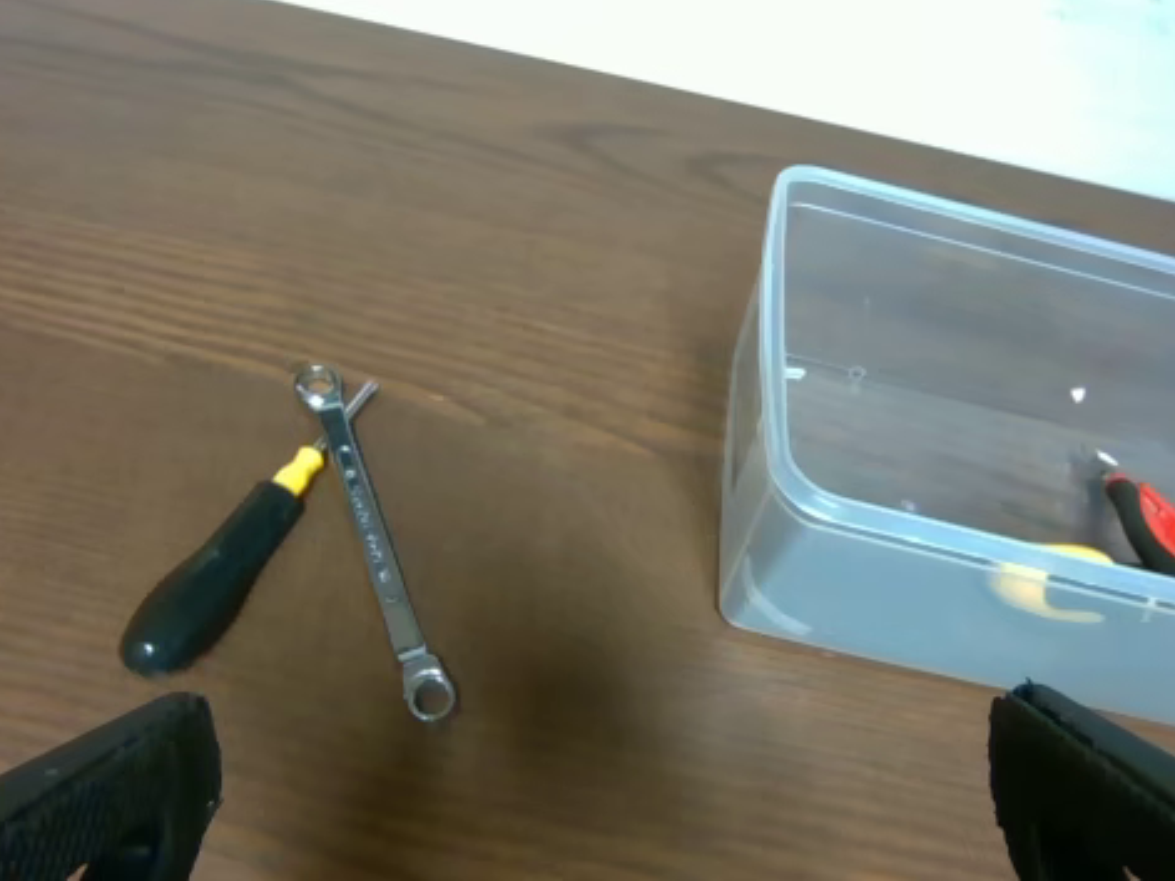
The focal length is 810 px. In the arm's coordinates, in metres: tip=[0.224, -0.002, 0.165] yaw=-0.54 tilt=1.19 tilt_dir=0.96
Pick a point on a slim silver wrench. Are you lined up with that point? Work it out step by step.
Slim silver wrench: at (317, 382)
Going straight down, the gripper lands: below the picture
Gap right in the picture ≈ -0.098 m
Gap up in the picture ≈ 0.216 m
Picture right, in the arm's axes = (cos(yaw), sin(yaw)) = (cos(-0.54), sin(-0.54)) = (0.858, -0.514)
Picture up, in the arm's axes = (-sin(yaw), cos(yaw)) = (0.514, 0.858)
Move = gap right * picture right + gap up * picture up = -0.098 * (0.858, -0.514) + 0.216 * (0.514, 0.858) = (0.027, 0.236) m
Goal = tip + move = (0.224, -0.002) + (0.027, 0.236) = (0.251, 0.234) m
Length of the move = sqrt(0.027^2 + 0.236^2) = 0.238 m
Lined up (within 0.02 m)? 0.238 >= 0.02, so no
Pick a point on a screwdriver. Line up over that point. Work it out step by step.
Screwdriver: at (185, 615)
Going straight down, the gripper lands: below the picture
Gap right in the picture ≈ -0.110 m
Gap up in the picture ≈ 0.092 m
Picture right, in the arm's axes = (cos(yaw), sin(yaw)) = (cos(-0.54), sin(-0.54)) = (0.858, -0.514)
Picture up, in the arm's axes = (-sin(yaw), cos(yaw)) = (0.514, 0.858)
Move = gap right * picture right + gap up * picture up = -0.110 * (0.858, -0.514) + 0.092 * (0.514, 0.858) = (-0.047, 0.135) m
Goal = tip + move = (0.224, -0.002) + (-0.047, 0.135) = (0.177, 0.133) m
Length of the move = sqrt((-0.047)^2 + 0.135^2) = 0.143 m
Already lined up (within 0.02 m)? 0.143 >= 0.02, so no
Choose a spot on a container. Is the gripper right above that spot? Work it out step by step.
Container: at (982, 354)
Going straight down, the gripper lands: below the picture
Gap right in the picture ≈ 0.211 m
Gap up in the picture ≈ 0.256 m
Picture right, in the arm's axes = (cos(yaw), sin(yaw)) = (cos(-0.54), sin(-0.54)) = (0.858, -0.514)
Picture up, in the arm's axes = (-sin(yaw), cos(yaw)) = (0.514, 0.858)
Move = gap right * picture right + gap up * picture up = 0.211 * (0.858, -0.514) + 0.256 * (0.514, 0.858) = (0.313, 0.111) m
Goal = tip + move = (0.224, -0.002) + (0.313, 0.111) = (0.537, 0.109) m
Length of the move = sqrt(0.313^2 + 0.111^2) = 0.332 m
Lined up (within 0.02 m)? 0.332 >= 0.02, so no
